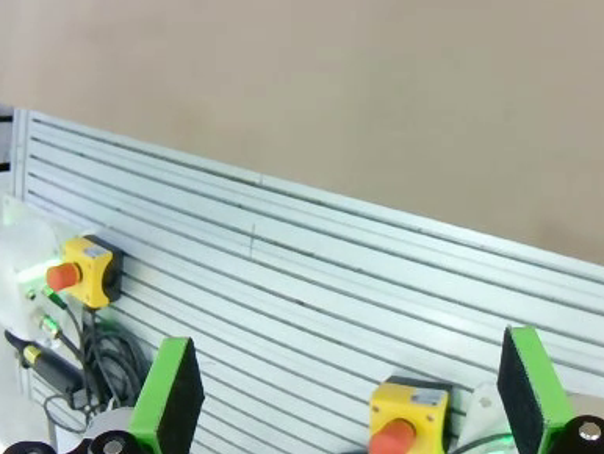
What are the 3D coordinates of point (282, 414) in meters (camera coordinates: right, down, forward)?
(-0.027, 0.238, 0.696)

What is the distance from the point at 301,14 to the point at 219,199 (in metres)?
0.303

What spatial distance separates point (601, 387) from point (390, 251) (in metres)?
0.258

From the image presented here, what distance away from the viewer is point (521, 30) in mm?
350

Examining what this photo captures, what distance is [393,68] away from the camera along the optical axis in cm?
40.2

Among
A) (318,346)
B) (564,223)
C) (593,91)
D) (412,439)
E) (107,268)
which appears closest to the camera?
(593,91)

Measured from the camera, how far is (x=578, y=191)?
35.2 centimetres

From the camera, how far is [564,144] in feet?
1.150

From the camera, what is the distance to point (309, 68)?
0.437m

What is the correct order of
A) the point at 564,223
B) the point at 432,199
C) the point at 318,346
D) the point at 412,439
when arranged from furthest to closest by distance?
the point at 318,346
the point at 412,439
the point at 432,199
the point at 564,223

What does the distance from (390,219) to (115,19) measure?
0.352m

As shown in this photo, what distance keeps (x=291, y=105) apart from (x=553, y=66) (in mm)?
207

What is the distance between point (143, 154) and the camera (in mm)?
739

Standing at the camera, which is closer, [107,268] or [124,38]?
[124,38]

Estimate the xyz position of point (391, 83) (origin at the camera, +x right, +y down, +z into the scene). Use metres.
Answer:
(0.066, -0.105, 0.405)

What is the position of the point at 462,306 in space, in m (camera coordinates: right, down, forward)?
(0.159, 0.081, 0.550)

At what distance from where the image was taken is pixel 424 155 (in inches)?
15.87

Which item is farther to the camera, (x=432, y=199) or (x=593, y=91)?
(x=432, y=199)

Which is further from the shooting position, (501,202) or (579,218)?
(501,202)

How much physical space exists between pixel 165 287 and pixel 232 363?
0.460 feet

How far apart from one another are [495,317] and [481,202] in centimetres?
19.2

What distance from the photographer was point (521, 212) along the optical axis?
1.228 feet

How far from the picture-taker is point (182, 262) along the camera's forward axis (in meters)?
0.734
